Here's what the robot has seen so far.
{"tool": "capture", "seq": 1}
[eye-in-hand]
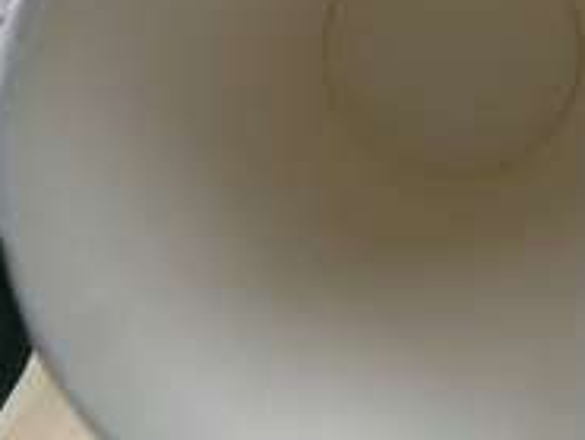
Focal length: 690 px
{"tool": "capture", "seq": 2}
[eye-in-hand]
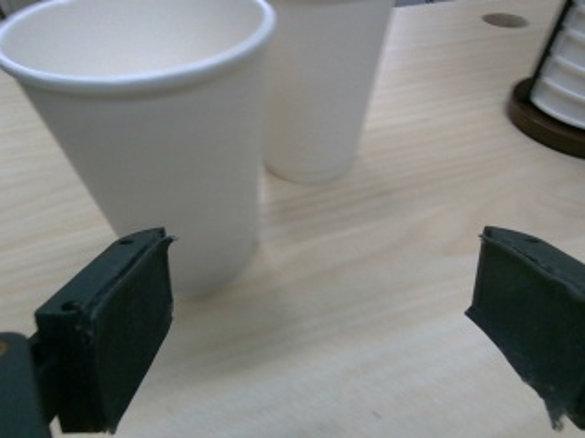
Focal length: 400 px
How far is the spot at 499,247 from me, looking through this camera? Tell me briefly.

Estimated at 8.6 cm.

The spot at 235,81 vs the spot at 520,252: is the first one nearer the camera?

no

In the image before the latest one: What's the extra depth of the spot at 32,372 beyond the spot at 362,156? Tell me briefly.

By about 9.5 cm.

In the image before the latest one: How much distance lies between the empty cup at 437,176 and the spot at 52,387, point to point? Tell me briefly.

Roughly 14.8 cm in a straight line.

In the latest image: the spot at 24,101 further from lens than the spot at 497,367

yes

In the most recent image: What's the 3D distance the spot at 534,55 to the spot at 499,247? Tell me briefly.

approx 38.2 cm

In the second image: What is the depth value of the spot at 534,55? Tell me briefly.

Its depth is about 37.7 cm.

